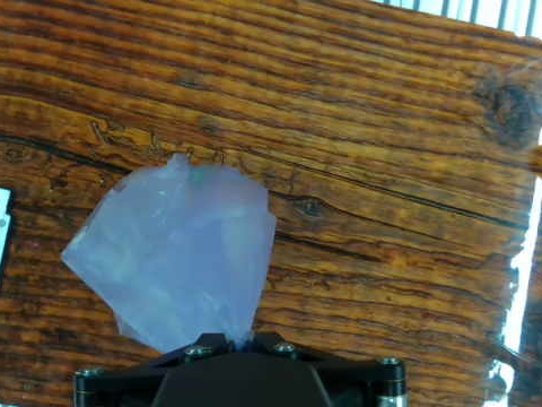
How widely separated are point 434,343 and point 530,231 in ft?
0.663

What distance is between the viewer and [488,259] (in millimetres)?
714

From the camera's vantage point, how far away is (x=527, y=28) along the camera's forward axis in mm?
721

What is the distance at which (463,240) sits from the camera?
0.710 m

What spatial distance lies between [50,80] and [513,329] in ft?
2.300

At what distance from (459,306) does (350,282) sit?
15.3 centimetres

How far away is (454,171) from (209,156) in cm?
33.2

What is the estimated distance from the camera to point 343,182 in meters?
0.691

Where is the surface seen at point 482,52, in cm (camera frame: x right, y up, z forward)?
(28.6, 20.4, 71.3)

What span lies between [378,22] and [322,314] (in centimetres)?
39.8

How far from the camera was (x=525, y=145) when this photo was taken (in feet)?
2.362

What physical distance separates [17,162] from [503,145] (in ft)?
2.113

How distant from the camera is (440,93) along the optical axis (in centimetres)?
70.6

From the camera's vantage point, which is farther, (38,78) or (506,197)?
(506,197)

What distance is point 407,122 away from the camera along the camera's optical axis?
0.701m

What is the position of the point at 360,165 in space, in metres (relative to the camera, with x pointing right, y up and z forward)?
(0.120, 0.051, 0.693)

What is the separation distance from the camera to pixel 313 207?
0.686 metres

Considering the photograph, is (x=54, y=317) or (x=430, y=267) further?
(x=430, y=267)

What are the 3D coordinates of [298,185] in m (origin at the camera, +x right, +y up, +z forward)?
(0.037, 0.023, 0.683)

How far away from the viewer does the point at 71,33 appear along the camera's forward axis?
64.8cm
